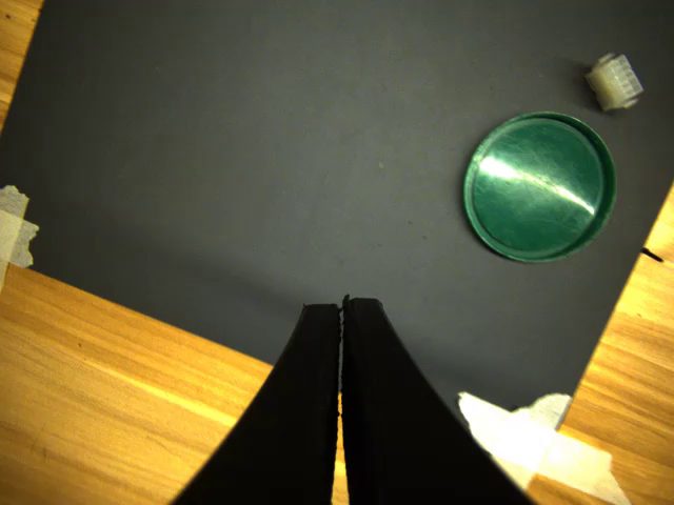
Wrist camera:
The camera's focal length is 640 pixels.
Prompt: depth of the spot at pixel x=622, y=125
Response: The spot at pixel x=622, y=125 lies at roughly 35.2 cm from the camera.

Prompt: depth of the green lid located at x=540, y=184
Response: The green lid located at x=540, y=184 lies at roughly 35.4 cm from the camera.

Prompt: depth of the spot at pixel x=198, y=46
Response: The spot at pixel x=198, y=46 lies at roughly 36.4 cm from the camera.

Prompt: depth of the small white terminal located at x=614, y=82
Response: The small white terminal located at x=614, y=82 lies at roughly 32.9 cm from the camera.

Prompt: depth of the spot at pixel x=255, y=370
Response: The spot at pixel x=255, y=370 lies at roughly 38.1 cm from the camera.

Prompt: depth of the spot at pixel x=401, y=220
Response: The spot at pixel x=401, y=220 lies at roughly 36.4 cm from the camera.

